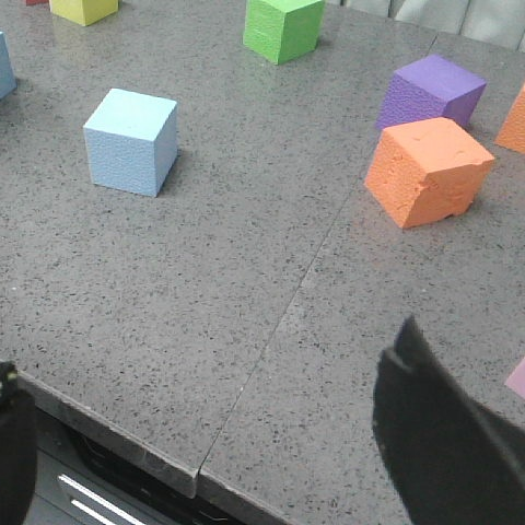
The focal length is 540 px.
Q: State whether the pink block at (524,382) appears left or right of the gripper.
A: right
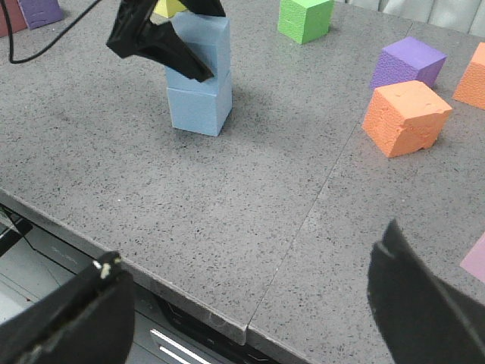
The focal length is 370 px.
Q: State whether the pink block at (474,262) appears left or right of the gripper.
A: right
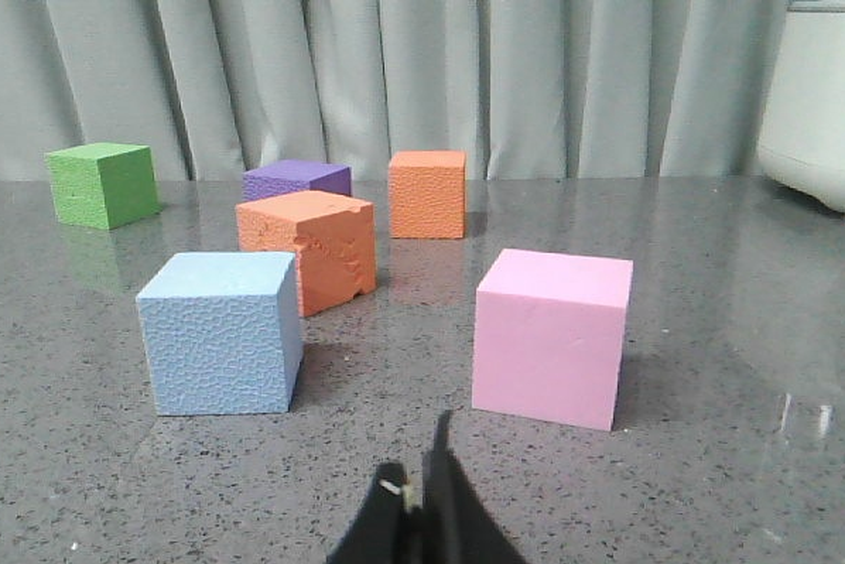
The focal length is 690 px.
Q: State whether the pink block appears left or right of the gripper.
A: right
